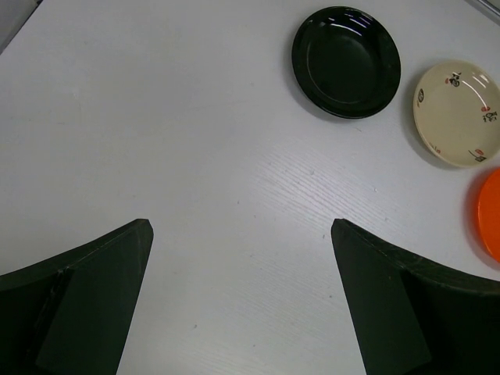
Prompt: What's the z-distance of the orange plate at (488, 203) from the camera?
Response: From where the picture was taken, the orange plate at (488, 203) is about 41 centimeters away.

Prompt: The black plate at (346, 62): nearer than 20 centimeters to the end effector's fingertips?
Response: No

Prompt: Is the orange plate at (488, 203) on the gripper's right or left side?
Response: Relative to my fingers, the orange plate at (488, 203) is on my right.

